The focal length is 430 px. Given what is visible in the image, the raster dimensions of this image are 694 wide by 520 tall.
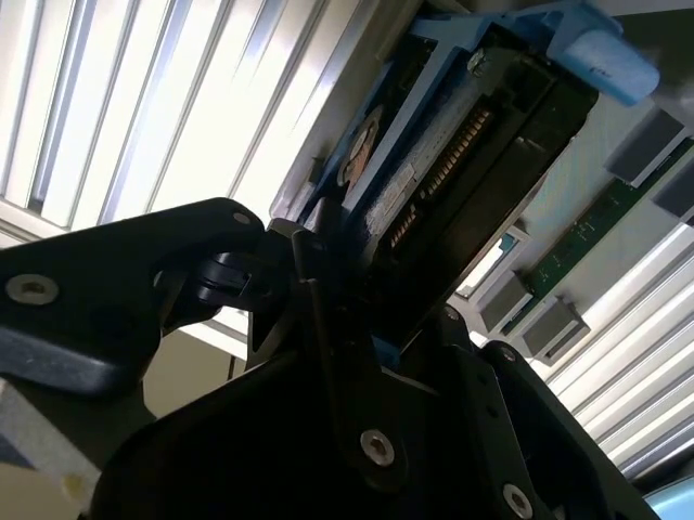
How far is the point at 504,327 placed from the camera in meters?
0.260

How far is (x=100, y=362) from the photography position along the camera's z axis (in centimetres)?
6.2

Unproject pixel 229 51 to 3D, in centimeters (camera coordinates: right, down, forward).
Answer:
(-5.9, -10.5, 21.5)

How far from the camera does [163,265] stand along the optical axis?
86mm

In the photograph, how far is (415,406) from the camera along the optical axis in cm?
8.7

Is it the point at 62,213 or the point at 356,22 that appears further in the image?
the point at 62,213

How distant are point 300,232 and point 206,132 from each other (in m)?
0.143

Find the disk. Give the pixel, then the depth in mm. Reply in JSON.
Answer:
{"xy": [476, 129], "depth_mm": 96}

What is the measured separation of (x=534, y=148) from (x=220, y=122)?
0.604ft

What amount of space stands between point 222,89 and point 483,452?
0.213m

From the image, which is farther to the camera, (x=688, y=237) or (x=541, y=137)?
(x=688, y=237)

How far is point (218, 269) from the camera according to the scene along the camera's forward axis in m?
0.101

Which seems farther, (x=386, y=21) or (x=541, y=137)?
(x=386, y=21)

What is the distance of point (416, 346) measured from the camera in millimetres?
116

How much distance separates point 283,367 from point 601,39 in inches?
3.44

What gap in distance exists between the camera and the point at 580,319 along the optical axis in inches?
10.23

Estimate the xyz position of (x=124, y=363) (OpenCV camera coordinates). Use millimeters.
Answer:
(-33, 16, 63)

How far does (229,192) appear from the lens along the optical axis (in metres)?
0.251
